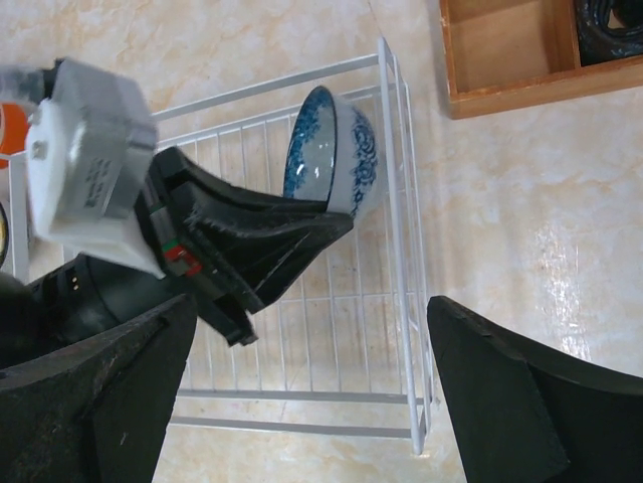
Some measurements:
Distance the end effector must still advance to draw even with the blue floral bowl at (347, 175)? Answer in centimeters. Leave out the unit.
11.2

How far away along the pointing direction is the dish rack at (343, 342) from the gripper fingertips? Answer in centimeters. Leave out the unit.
9.6

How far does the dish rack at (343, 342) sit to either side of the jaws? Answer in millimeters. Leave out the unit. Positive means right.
+26

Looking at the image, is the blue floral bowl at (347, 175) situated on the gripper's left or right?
right

